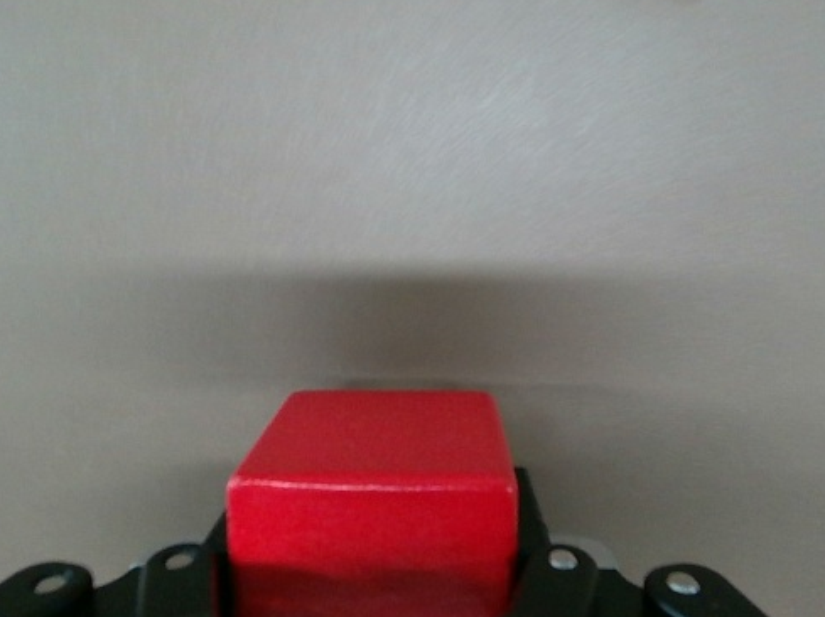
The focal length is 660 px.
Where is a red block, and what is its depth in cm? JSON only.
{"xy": [373, 499], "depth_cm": 11.1}
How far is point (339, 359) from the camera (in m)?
0.187
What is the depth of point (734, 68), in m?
0.176
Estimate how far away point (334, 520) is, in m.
0.111
